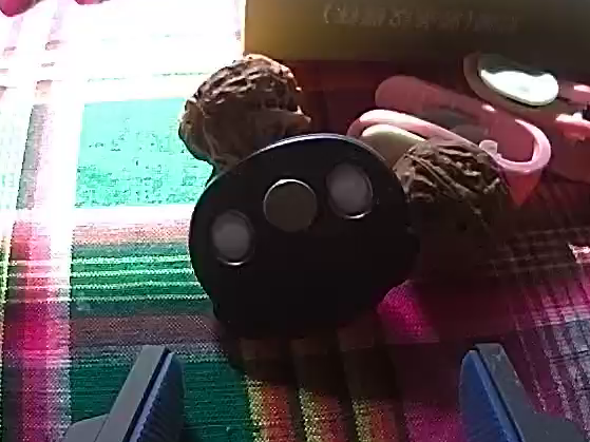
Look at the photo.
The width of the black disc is 5 cm.
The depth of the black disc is 13 cm.
